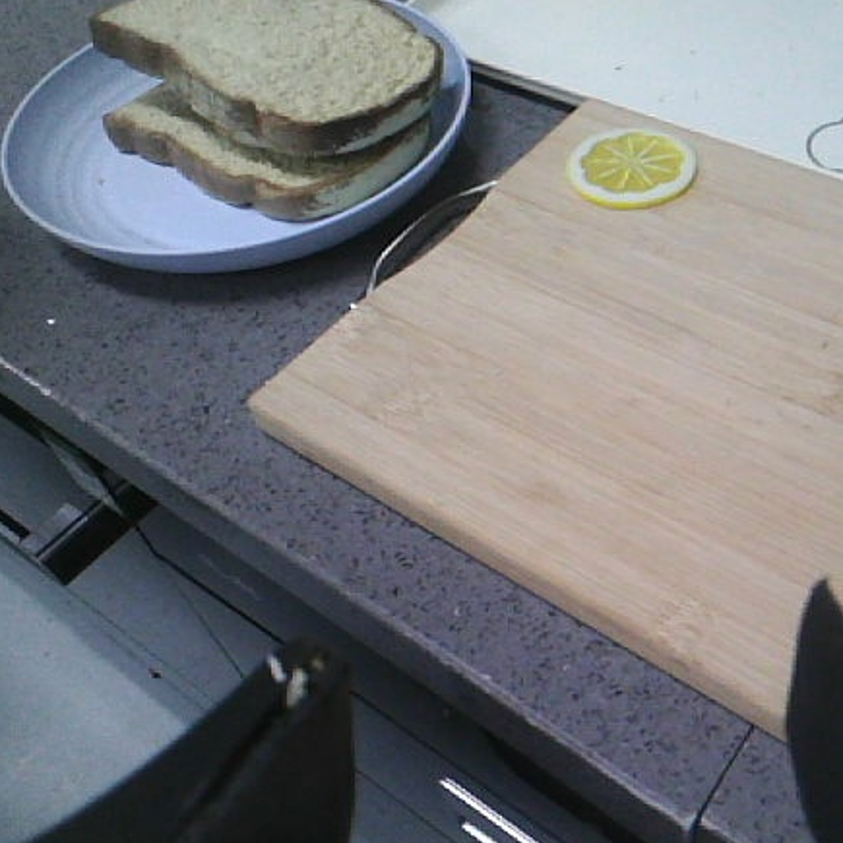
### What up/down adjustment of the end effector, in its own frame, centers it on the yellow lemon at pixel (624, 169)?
3 centimeters up

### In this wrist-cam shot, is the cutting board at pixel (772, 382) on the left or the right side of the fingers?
right

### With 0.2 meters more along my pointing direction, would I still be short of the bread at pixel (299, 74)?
yes

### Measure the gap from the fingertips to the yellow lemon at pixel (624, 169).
35 centimeters

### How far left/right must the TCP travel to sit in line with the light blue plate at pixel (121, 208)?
21 centimeters to the left

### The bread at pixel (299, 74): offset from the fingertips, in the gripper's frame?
12 centimeters to the left / 7 centimeters up / 36 centimeters forward

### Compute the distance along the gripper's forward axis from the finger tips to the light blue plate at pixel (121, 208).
37 centimeters

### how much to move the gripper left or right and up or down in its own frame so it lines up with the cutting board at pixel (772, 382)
8 centimeters to the right / 3 centimeters down

